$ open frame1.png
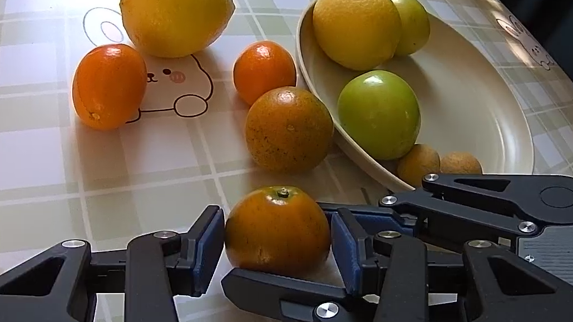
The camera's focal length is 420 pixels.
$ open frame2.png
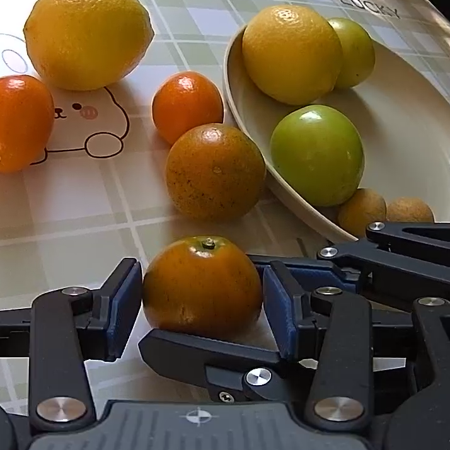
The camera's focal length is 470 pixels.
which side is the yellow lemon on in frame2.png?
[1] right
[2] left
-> 2
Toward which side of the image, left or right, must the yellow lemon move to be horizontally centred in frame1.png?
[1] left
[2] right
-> 2
